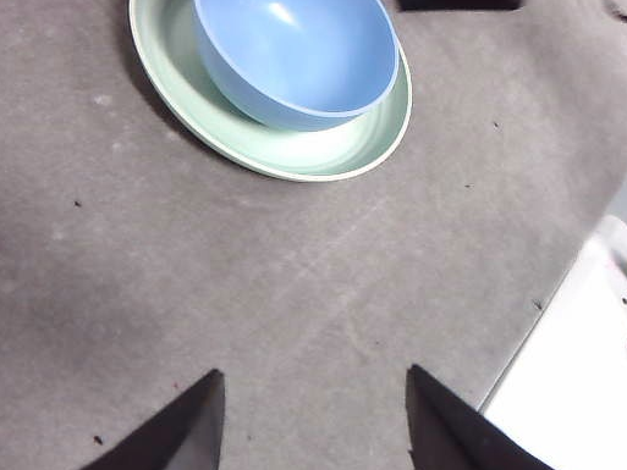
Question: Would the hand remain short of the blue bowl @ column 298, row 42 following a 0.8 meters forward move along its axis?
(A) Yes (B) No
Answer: (B)

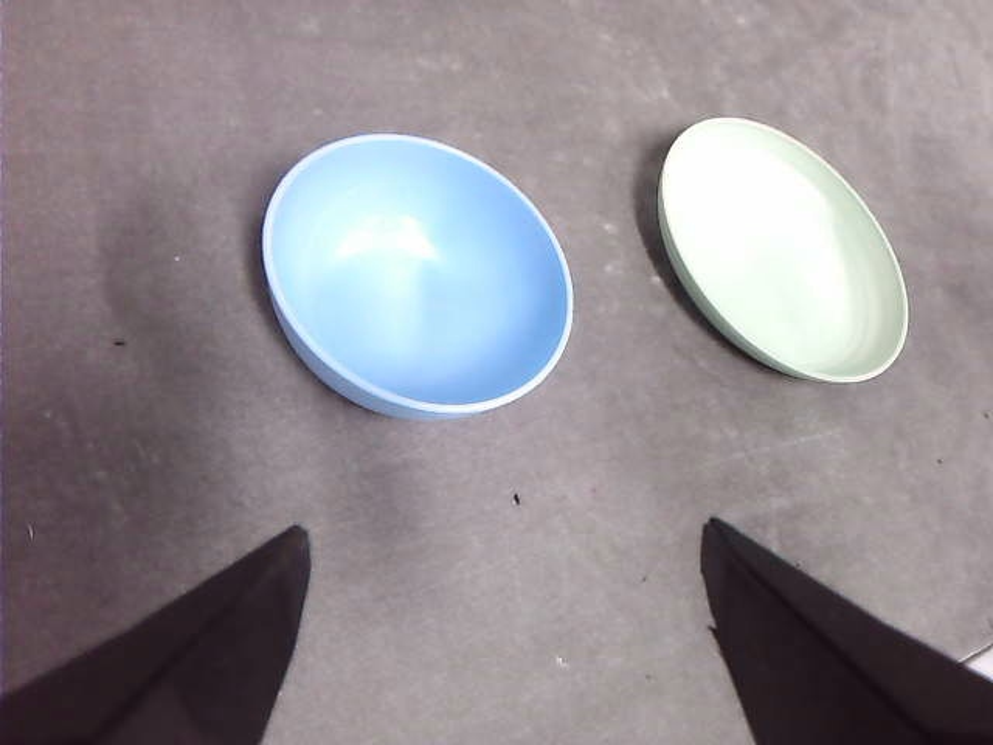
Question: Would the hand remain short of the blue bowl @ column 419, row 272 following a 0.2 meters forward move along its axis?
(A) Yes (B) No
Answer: (A)

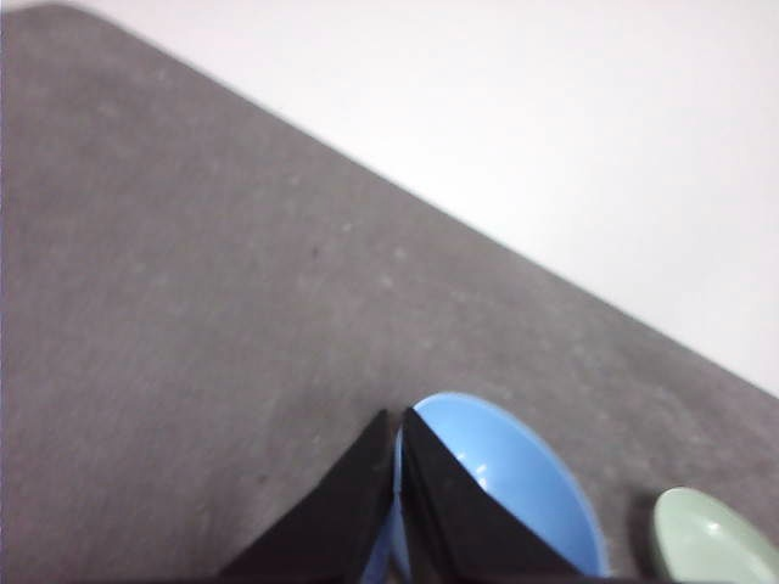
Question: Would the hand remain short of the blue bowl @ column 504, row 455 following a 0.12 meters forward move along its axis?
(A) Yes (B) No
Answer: (A)

